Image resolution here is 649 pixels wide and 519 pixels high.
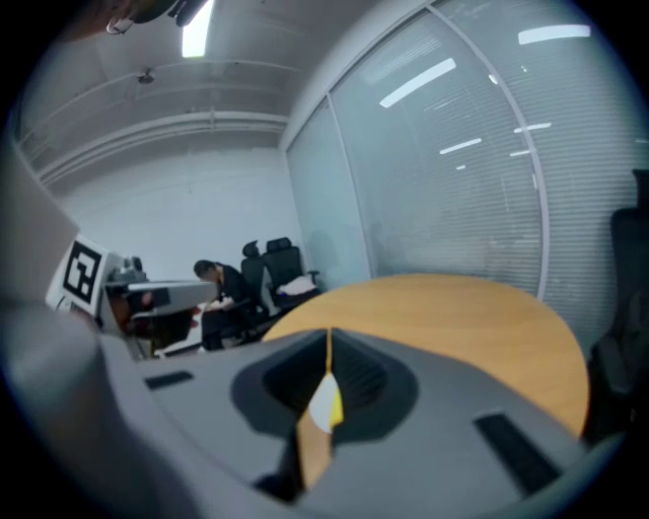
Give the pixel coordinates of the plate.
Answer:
(322, 408)

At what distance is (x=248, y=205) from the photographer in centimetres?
189.7

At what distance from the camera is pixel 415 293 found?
608mm

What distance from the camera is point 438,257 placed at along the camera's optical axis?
2.454 feet

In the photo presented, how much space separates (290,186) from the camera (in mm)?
2079

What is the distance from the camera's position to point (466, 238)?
1.968ft

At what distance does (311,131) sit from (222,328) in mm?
2129

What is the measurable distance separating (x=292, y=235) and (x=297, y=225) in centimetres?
17.5

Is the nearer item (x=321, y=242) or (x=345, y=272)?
(x=345, y=272)

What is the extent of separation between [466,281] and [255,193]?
2378 millimetres

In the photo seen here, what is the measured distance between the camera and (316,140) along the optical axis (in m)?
1.340

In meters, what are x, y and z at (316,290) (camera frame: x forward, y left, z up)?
(1.765, 0.128, -0.418)

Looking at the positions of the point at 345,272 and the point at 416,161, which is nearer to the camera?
the point at 416,161

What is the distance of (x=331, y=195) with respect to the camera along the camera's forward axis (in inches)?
54.71

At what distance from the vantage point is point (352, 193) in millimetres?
1160

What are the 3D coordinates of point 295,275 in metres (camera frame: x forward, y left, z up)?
(2.021, 0.435, -0.272)

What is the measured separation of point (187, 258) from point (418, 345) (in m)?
2.309

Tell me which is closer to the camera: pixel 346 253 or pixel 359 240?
pixel 359 240
